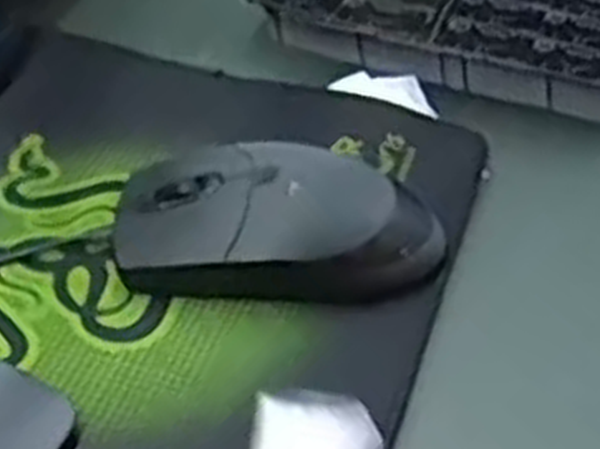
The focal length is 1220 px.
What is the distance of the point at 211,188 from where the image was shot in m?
0.42

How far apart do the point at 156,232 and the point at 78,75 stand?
0.458 feet

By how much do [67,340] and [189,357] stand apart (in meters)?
0.04

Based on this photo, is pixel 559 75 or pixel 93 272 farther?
pixel 559 75

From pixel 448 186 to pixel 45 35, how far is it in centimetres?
18.9

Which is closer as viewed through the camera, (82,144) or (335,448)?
(335,448)

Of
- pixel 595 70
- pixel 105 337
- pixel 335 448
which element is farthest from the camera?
pixel 595 70

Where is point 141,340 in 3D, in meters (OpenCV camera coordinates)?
(-0.052, 0.038, 0.409)

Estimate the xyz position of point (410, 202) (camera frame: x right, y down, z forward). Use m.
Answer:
(0.039, -0.008, 0.435)

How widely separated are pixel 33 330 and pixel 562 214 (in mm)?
210

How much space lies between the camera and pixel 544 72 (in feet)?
1.66

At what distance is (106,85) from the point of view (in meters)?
0.53

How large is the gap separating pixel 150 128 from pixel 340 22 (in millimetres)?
92

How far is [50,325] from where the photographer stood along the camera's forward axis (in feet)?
1.35

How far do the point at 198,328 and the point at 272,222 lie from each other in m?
0.04

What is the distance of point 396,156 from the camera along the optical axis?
484 millimetres

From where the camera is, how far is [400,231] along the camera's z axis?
1.415 feet

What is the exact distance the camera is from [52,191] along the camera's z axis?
463mm

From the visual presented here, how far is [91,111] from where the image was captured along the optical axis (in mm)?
524

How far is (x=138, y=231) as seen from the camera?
0.42 meters

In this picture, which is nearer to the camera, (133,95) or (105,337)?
(105,337)

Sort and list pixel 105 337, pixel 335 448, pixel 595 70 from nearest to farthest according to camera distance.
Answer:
1. pixel 335 448
2. pixel 105 337
3. pixel 595 70

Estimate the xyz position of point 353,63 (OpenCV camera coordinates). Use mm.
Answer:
(24, -71, 536)
